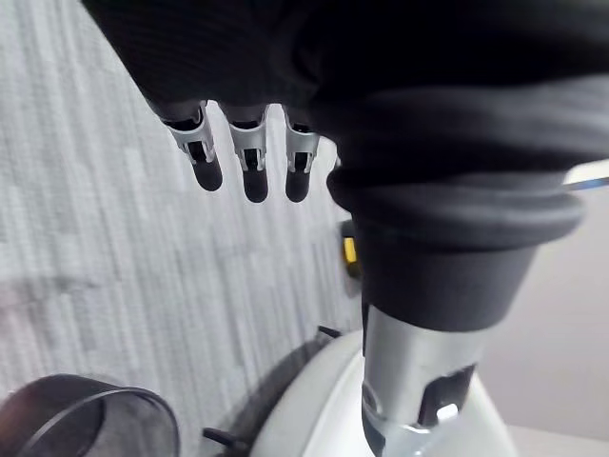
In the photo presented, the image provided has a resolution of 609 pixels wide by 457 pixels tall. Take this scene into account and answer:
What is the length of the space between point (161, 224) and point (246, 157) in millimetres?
590

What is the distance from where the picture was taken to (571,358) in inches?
50.58

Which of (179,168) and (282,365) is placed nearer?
(179,168)

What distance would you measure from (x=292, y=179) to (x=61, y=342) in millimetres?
581

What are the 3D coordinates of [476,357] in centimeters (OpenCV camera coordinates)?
(4.5, 3.3, 7.9)

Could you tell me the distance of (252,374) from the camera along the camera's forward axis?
0.854m

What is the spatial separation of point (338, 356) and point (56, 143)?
0.798 meters

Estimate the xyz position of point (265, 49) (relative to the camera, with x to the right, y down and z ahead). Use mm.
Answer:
(-11, -44, 68)

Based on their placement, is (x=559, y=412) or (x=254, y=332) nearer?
(x=254, y=332)

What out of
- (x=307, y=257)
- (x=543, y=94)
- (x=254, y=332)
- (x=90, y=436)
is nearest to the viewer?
(x=543, y=94)

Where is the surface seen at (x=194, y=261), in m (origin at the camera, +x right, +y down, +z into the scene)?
(-0.294, 0.061, 0.726)

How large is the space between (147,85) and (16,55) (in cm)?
65.1

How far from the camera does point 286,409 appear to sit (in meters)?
0.705

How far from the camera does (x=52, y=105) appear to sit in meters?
0.518

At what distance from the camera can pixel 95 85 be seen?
1.887 feet

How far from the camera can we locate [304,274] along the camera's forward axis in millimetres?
1089

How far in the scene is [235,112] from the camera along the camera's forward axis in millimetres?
118

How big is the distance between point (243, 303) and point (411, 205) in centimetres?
84.3

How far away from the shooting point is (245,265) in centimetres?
86.2

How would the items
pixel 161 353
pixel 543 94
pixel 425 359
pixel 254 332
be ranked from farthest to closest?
pixel 254 332
pixel 161 353
pixel 425 359
pixel 543 94

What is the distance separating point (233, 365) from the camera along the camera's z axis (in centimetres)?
80.1

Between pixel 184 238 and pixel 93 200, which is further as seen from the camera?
pixel 184 238
